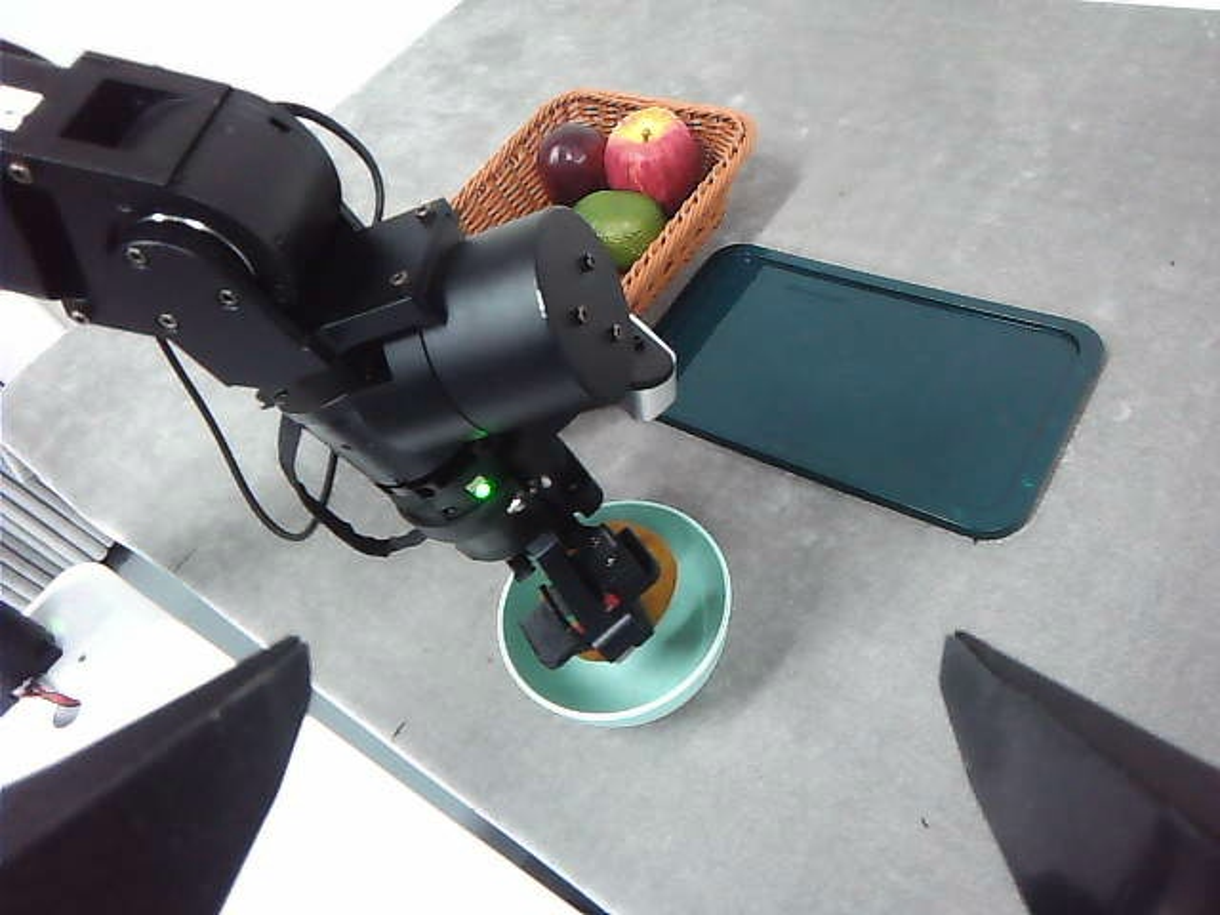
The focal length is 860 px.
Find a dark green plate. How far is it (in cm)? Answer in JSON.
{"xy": [877, 391], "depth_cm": 53.0}
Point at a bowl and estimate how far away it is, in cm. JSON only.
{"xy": [696, 649], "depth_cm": 43.3}
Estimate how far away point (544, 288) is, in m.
0.25
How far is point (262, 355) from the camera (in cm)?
26.0
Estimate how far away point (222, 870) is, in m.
0.10
